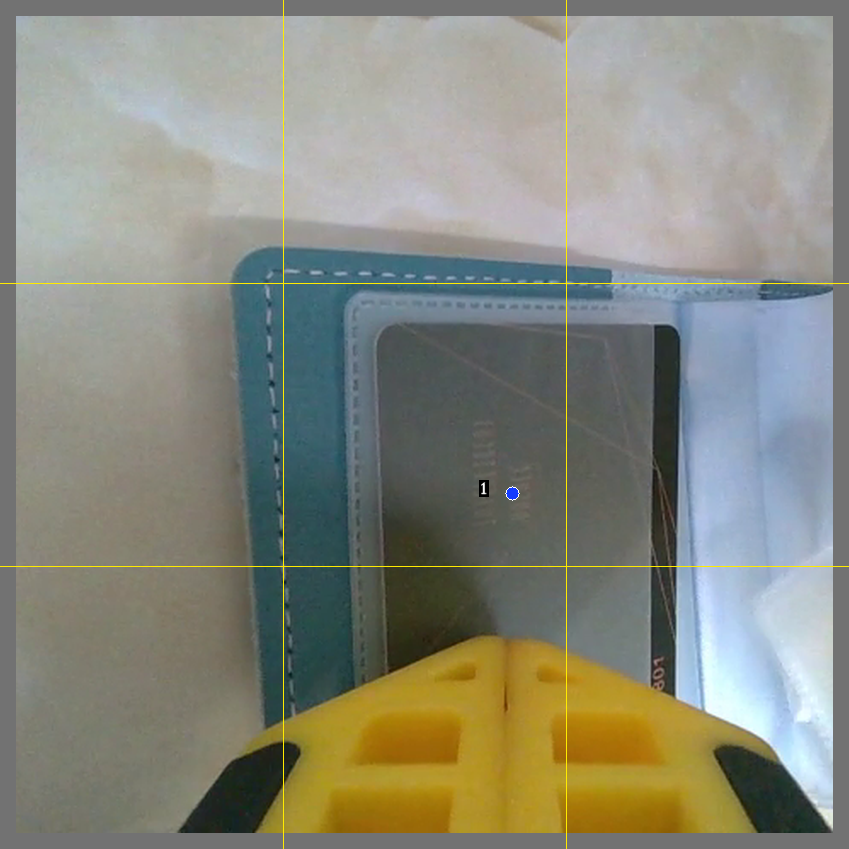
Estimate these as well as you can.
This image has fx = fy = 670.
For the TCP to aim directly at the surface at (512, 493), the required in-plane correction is zero centimetres right and two centimetres up.
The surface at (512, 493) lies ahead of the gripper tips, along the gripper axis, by two centimetres.
